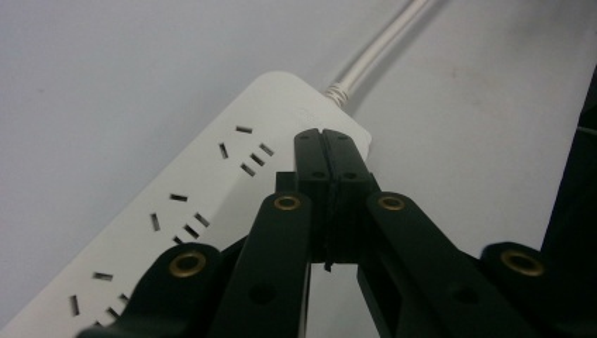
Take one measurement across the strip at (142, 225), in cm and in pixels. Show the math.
Actual size: about 14.8 cm
Edges: (38, 293), (334, 103)
Size in the image = sqrt((334 - 38)^2 + (293 - 103)^2) = 352 px
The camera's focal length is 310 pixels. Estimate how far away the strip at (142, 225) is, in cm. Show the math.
Depth = focal length * actual size / size in the image = 310 * 14.8 / 352 = 13.0 cm
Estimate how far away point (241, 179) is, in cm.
13.8
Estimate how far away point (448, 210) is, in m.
0.17
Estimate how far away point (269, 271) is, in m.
0.06
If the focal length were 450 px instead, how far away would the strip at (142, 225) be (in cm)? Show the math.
Depth = focal length * actual size / size in the image = 450 * 14.8 / 352 = 18.9 cm
